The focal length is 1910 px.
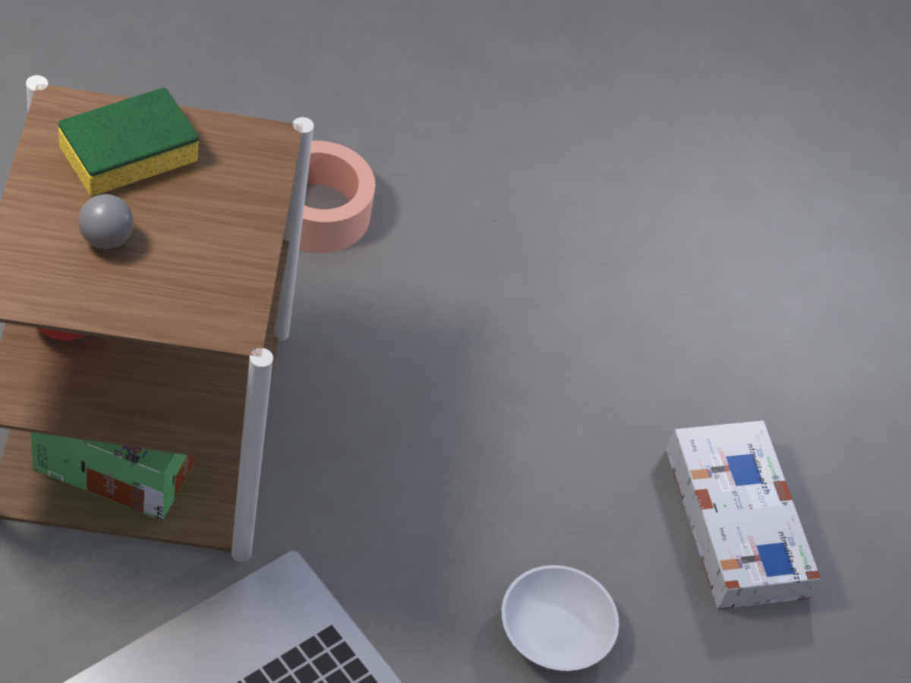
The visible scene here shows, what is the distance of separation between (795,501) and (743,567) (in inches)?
4.99

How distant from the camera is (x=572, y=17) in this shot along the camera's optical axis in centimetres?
217.9

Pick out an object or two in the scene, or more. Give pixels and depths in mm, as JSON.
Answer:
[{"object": "sponge", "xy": [127, 141], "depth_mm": 1538}, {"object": "bowl", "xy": [559, 618], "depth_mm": 1696}]

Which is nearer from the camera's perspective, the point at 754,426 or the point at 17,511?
the point at 17,511

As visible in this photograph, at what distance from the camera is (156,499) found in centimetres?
167.3

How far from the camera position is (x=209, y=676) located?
1605 mm

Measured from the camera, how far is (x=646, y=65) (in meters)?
2.148

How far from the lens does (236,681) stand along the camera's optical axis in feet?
5.270

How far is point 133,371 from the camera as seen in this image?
63.61 inches

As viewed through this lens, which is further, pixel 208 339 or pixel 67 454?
pixel 67 454

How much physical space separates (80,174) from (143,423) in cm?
21.2

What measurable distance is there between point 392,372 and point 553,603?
0.285m

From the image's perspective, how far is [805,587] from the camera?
1.728 meters

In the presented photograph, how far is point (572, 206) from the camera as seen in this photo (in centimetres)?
200.3

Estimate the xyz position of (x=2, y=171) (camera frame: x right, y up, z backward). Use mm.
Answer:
(-455, 171, -1922)

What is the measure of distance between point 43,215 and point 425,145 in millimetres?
597

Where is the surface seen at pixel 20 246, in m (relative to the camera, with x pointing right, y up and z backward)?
(-0.341, 0.075, -1.497)
